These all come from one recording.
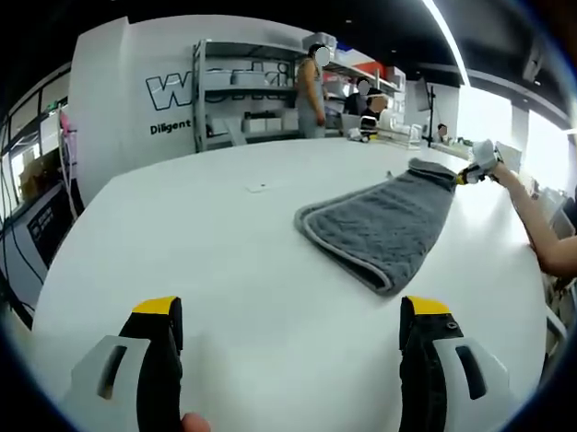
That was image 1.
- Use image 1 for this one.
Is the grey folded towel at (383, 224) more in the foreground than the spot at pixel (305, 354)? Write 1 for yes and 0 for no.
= 0
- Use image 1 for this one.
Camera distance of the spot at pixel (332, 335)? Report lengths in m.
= 0.125
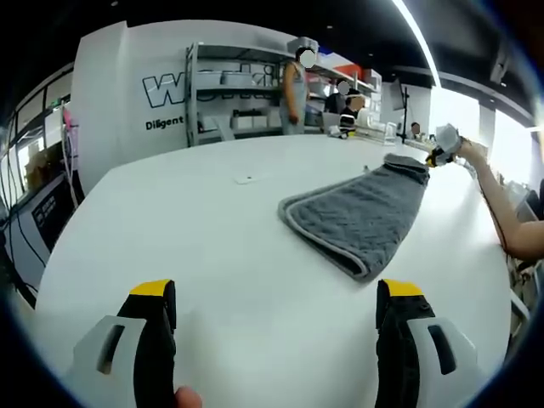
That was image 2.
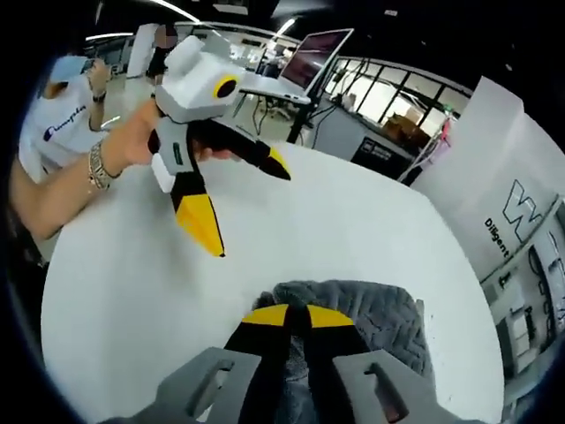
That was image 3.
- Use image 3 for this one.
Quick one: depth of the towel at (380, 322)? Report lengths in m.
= 0.159
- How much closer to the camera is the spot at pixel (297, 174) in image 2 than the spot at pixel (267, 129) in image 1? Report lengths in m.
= 1.921
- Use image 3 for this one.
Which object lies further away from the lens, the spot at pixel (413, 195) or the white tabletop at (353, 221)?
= spot at pixel (413, 195)
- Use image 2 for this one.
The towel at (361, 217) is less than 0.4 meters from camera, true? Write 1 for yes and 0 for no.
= 1
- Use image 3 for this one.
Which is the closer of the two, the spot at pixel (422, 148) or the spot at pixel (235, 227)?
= spot at pixel (235, 227)
